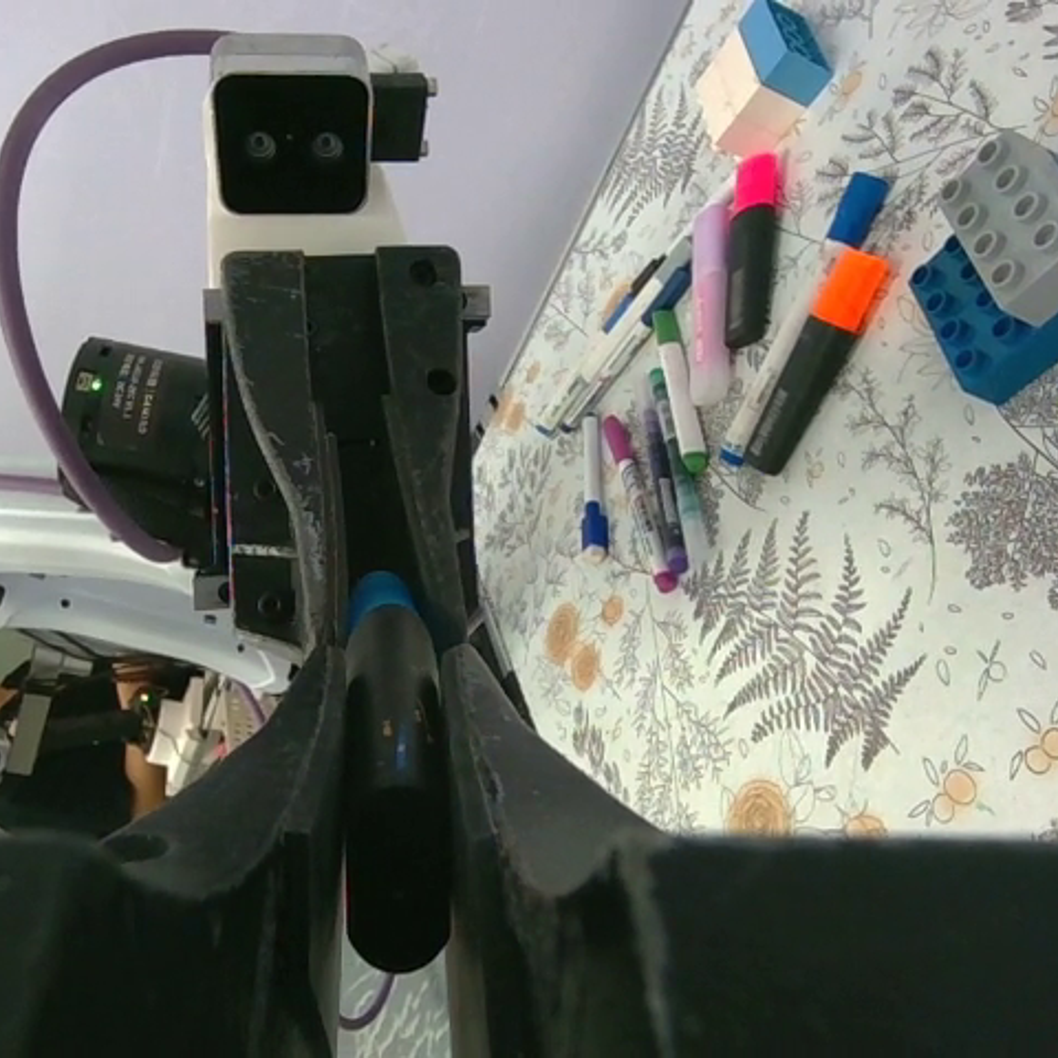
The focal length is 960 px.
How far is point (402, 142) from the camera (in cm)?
26.6
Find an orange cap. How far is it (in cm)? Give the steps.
Location: (858, 276)
Edge pixels: (833, 324), (870, 254)
Apparent size = √((870 - 833)² + (324 - 254)²) = 79 px
True size ≈ 3.3 cm
Distance from the camera = focal length × true size / apparent size = 960 × 3.3 / 79 = 40.1 cm
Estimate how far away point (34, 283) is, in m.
0.80
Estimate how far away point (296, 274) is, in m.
0.24
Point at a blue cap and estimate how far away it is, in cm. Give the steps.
Location: (865, 192)
Edge pixels: (844, 243), (873, 174)
Apparent size = √((873 - 844)² + (243 - 174)²) = 75 px
True size ≈ 3.3 cm
Distance from the camera = focal length × true size / apparent size = 960 × 3.3 / 75 = 42.2 cm
